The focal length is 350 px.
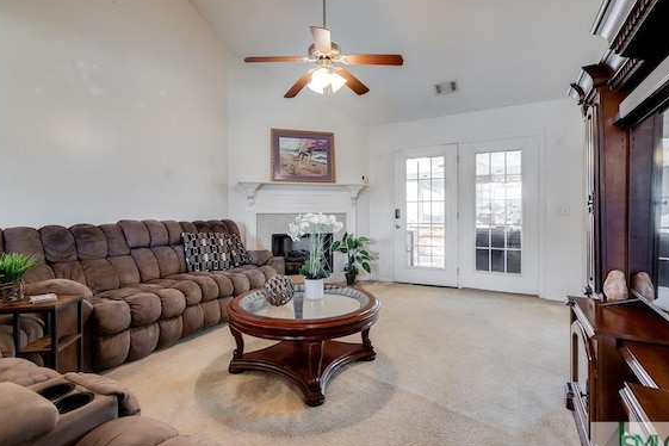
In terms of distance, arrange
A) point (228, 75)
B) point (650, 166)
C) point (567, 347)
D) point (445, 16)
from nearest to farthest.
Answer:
point (650, 166) → point (567, 347) → point (445, 16) → point (228, 75)

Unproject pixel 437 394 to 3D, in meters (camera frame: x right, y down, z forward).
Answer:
(0.59, 0.99, 2.06)

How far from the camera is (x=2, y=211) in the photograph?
8.72 feet

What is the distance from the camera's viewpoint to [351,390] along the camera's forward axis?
2.10m

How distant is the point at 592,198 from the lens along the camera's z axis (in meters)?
1.91

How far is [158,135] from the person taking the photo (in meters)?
3.75

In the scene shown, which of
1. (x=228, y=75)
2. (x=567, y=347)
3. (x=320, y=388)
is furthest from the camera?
(x=228, y=75)

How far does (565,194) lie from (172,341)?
4275 millimetres

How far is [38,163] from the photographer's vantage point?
2835 mm

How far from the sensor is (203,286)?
3033mm

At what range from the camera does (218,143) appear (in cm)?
446

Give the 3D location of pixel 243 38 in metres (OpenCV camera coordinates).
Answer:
(-1.12, -2.26, 4.28)

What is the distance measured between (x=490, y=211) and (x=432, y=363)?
8.63 feet

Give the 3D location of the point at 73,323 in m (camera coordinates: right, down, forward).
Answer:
(-1.68, 0.65, 2.25)

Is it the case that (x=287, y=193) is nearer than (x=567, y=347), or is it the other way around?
(x=567, y=347)

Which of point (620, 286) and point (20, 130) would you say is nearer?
point (620, 286)

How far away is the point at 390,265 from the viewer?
526 cm

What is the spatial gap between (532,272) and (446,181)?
153cm

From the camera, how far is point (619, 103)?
169 cm

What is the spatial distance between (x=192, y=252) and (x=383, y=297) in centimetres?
228

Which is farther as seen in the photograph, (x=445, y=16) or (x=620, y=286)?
(x=445, y=16)

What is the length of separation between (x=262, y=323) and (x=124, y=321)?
3.73ft

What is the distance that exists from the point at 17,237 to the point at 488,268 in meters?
4.74
